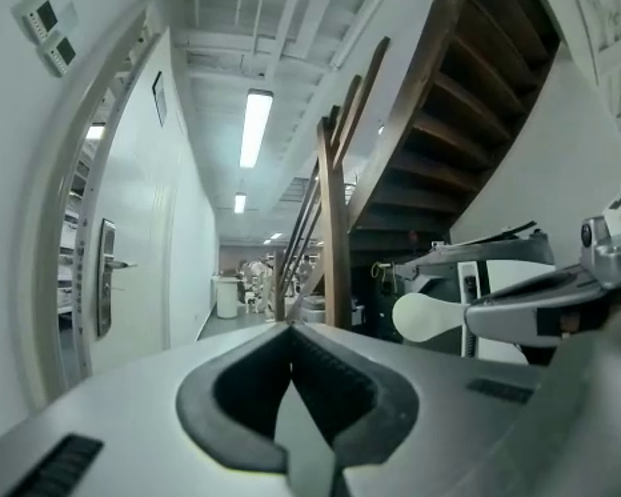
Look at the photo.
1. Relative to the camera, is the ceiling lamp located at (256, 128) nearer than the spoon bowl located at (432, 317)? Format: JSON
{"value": false}
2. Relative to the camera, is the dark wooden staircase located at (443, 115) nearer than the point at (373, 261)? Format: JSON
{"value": true}
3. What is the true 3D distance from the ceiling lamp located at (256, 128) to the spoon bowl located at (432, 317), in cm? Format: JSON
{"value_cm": 183.6}
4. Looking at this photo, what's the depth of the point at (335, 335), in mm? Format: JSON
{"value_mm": 98}
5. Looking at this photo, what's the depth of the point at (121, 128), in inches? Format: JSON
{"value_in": 15.5}
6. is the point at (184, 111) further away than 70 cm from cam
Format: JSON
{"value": true}
